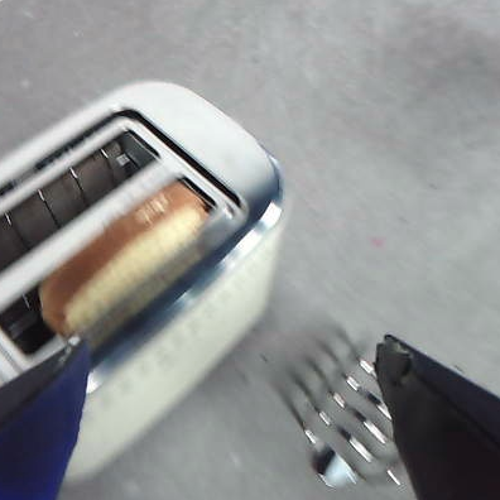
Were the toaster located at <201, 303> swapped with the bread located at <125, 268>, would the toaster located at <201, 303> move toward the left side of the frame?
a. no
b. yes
b
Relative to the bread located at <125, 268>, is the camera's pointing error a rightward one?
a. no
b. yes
b
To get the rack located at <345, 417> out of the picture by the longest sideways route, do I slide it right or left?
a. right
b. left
b
